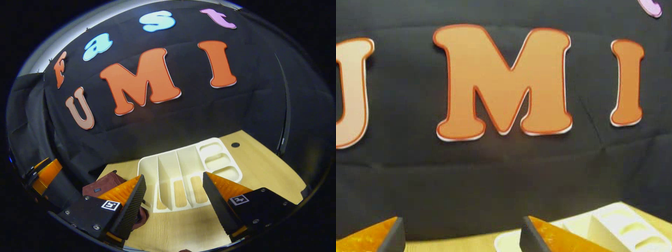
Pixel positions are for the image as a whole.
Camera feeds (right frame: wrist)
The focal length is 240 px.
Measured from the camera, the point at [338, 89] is 48 centimetres away.
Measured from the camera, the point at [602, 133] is 65 centimetres away.
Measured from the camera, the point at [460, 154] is 58 centimetres away.
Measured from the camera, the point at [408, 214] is 59 centimetres away.
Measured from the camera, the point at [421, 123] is 54 centimetres away.
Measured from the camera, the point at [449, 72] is 54 centimetres away.
